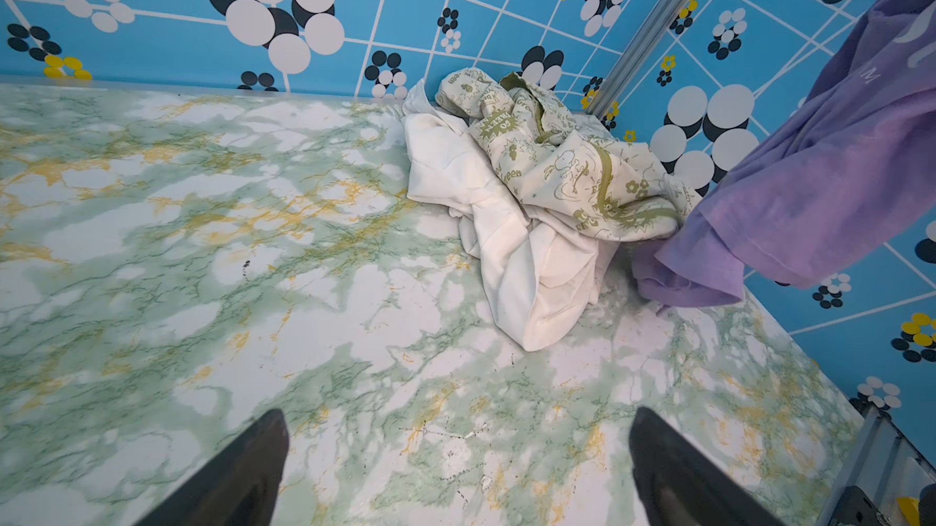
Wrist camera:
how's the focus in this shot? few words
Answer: scene mostly sharp, gripper tips in front blurry
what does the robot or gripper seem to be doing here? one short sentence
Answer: It seems to be handling or sorting pieces of fabric on a table.
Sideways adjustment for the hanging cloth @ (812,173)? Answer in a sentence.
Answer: Lining my fingers up with the hanging cloth @ (812,173) takes a sideways move of 30.9 cm to the right.
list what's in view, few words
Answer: purple cloth, white cloth, green-patterned cloth, marble-look surface, blue patterned wall, dark gripper tips
